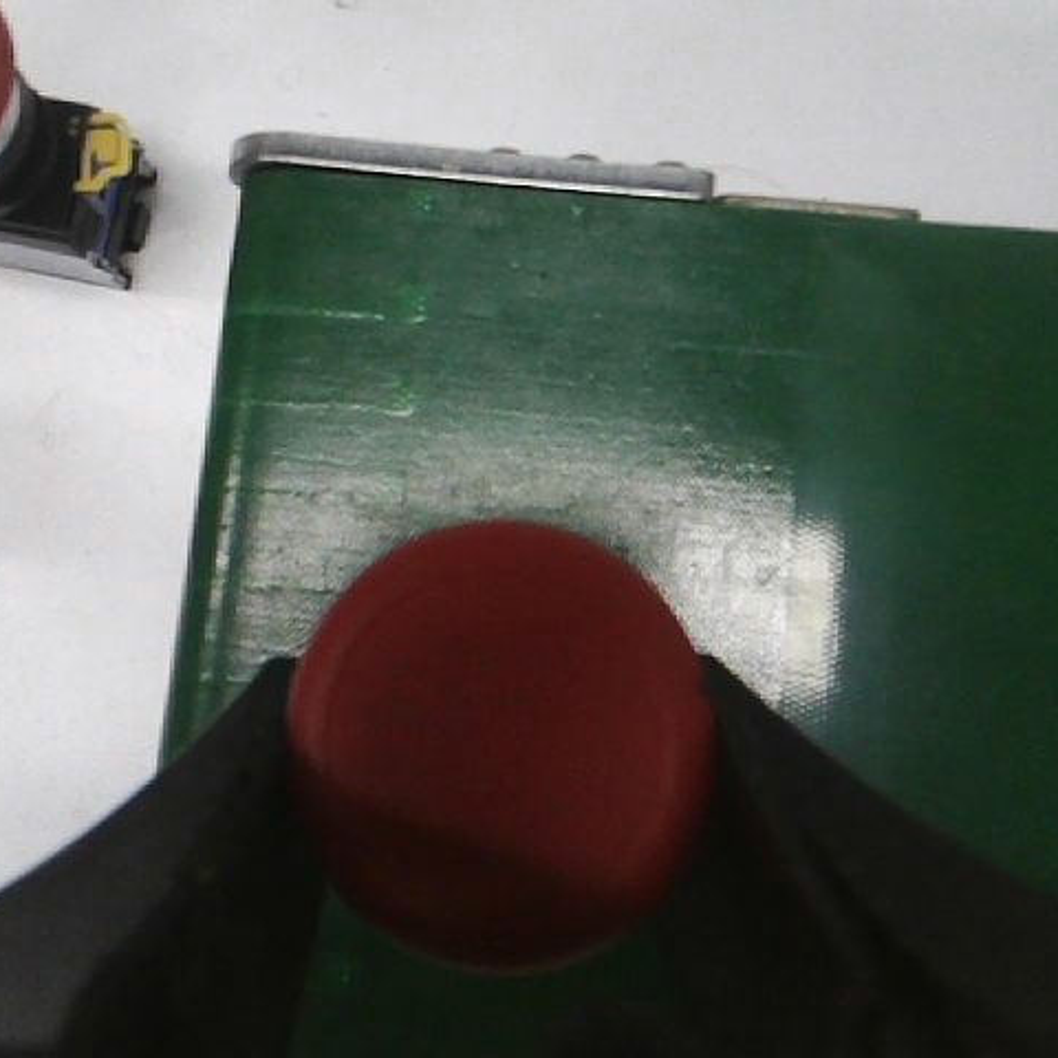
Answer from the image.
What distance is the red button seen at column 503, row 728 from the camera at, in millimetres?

99 millimetres

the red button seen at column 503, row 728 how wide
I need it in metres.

0.039 metres

